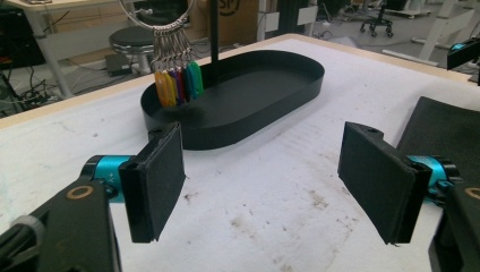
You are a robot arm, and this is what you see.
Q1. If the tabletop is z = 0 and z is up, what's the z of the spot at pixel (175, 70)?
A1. Around 62 mm.

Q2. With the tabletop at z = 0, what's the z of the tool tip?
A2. Around 103 mm.

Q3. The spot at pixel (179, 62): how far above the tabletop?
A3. Around 68 mm.

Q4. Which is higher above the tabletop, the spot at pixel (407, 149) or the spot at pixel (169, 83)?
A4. The spot at pixel (169, 83).

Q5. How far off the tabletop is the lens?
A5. Around 176 mm.

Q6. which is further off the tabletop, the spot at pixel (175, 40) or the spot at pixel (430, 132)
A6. The spot at pixel (175, 40).

